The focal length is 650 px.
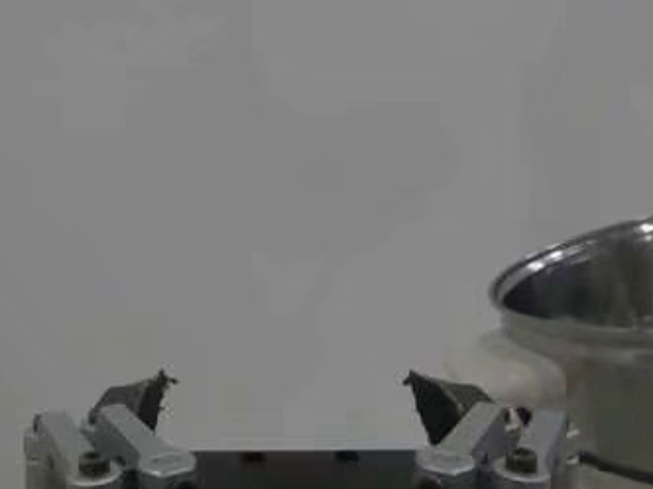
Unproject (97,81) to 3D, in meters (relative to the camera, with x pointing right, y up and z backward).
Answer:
(-0.221, 0.157, -0.601)

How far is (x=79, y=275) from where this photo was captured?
2.035ft

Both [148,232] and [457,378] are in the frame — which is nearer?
[457,378]

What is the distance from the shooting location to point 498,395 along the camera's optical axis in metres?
0.334

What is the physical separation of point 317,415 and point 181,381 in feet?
0.475

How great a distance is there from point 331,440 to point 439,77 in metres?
0.387

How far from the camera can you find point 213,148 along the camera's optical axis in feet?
2.057

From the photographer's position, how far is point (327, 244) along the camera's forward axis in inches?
25.85

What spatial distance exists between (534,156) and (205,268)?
350 mm

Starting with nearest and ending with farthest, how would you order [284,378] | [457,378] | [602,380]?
[602,380] < [457,378] < [284,378]

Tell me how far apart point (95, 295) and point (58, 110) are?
0.184 m

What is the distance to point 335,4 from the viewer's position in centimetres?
63.2

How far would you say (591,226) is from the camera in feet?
2.282

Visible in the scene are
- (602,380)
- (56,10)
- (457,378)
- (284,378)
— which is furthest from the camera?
(284,378)

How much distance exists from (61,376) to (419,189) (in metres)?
0.408

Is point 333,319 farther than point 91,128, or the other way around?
point 333,319

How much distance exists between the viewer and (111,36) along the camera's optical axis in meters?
0.598

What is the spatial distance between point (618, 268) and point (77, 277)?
47.4 cm

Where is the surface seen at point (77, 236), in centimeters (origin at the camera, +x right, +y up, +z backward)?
(-24.6, 0.8, -61.5)

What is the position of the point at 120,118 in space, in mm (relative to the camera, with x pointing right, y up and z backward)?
(-200, 122, -609)

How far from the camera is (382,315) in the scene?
0.674 m

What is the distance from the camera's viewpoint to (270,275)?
651 millimetres
